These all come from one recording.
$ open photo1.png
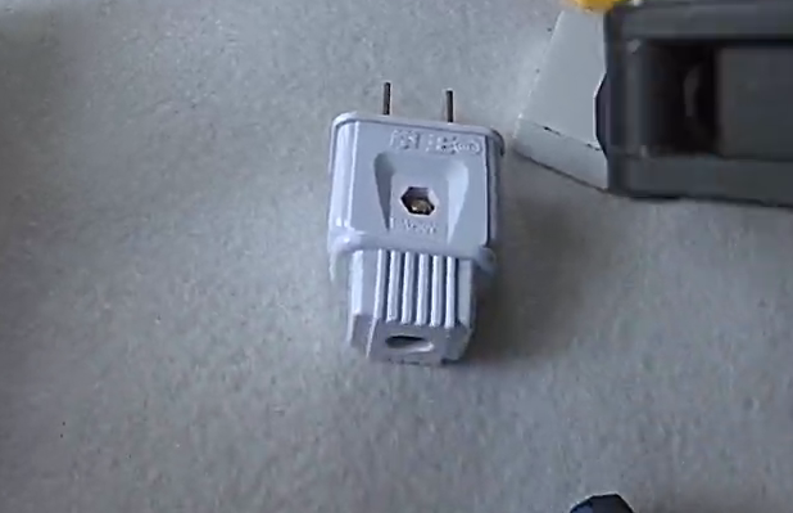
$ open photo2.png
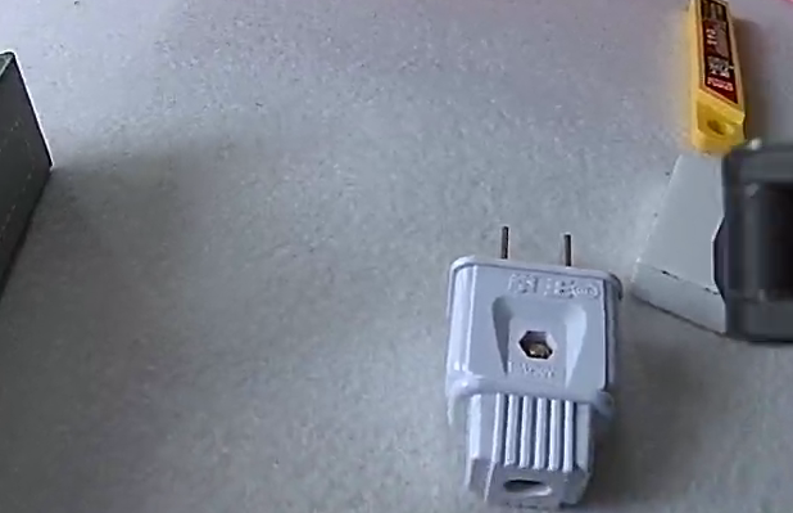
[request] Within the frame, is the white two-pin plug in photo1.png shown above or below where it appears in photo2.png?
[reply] above
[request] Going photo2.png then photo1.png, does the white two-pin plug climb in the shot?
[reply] yes
